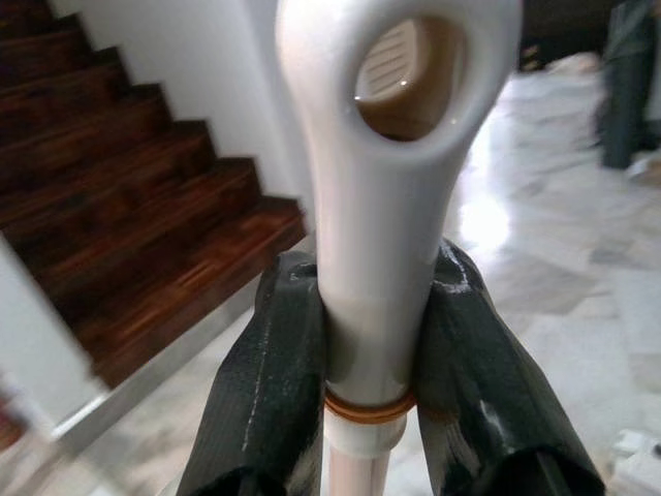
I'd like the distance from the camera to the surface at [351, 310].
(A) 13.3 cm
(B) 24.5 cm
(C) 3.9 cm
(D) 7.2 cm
D
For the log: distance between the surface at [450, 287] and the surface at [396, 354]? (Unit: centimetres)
1.7 cm
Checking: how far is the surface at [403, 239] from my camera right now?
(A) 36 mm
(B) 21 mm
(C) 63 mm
C
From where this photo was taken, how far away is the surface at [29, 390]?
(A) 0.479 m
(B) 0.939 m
B
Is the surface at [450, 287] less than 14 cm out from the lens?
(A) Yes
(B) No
A
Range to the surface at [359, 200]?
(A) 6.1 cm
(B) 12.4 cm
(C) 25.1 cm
A
